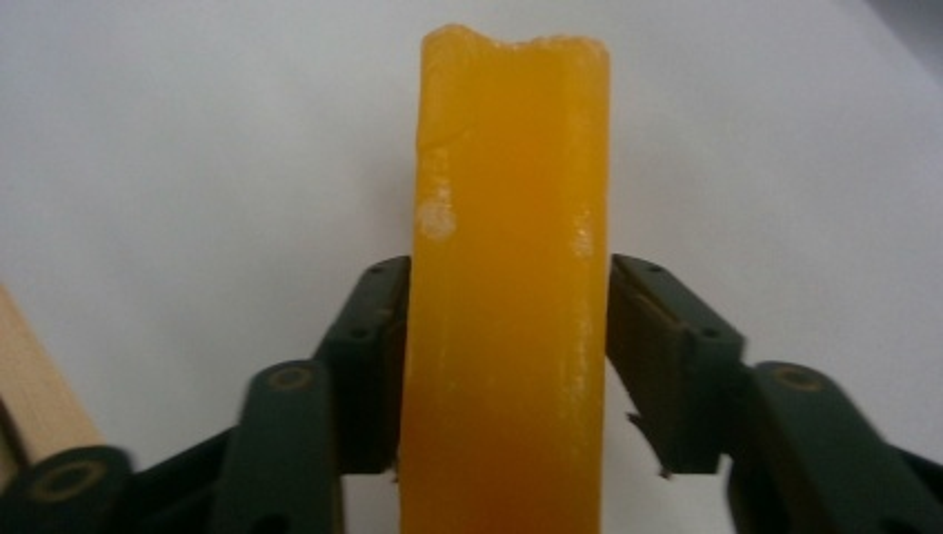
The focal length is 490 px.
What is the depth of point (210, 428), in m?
0.131
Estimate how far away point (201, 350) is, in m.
0.132
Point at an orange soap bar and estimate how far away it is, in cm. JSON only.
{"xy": [501, 394], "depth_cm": 7.2}
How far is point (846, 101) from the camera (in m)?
0.139
